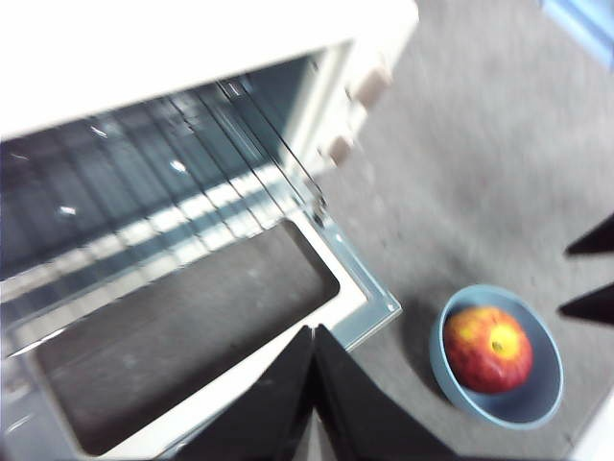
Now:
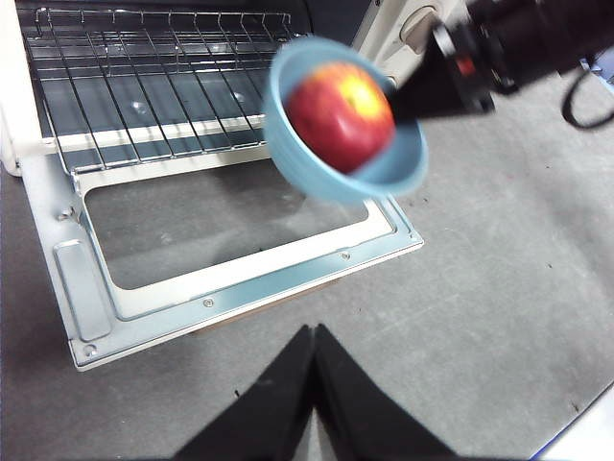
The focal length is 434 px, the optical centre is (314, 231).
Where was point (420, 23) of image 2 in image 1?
[368, 80]
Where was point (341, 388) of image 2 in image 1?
on the gripper
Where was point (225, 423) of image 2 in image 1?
on the gripper
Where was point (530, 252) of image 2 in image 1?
[511, 268]
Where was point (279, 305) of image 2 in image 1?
hidden
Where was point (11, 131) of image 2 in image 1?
out of view
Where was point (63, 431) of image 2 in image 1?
out of view
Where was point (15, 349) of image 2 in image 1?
out of view
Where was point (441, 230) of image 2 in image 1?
[418, 267]
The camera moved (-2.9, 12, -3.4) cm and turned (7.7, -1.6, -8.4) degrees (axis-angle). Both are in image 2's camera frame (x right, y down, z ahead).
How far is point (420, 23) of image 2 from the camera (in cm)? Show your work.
Match in image 1: (368, 80)
Lens distortion: small
Corrected for the turn = (368, 80) rotated by (-7.7, 1.6, 8.4) degrees = (395, 152)
Disparity in y = 152 − 23 = 129 px
Pixels from centre = 152 − 231 = -79 px
Depth = (focal length × move down − pixels from centre × move ahead) / disparity = (434 × 12 − (-79) × (-3.4)) / 129 = (5208 − 268.6) / 129 = 4939.4 / 129 = 38.3 cm
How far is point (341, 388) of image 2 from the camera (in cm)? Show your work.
Match in image 1: it moves with the camera, so can't triangulate
Estimated depth ≈ 8.4 cm
